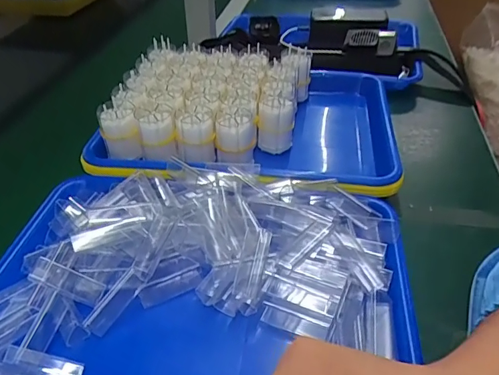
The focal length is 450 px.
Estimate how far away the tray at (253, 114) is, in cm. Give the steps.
Edge pixels: (82, 149), (403, 174)
True span ≈ 37.7 cm
Span in the image = sqrt((403 - 82)^2 + (174 - 149)^2) = 322 px
Distance from the camera = focal length * true span / span in the image = 450 * 37.7 / 322 = 52.7 cm
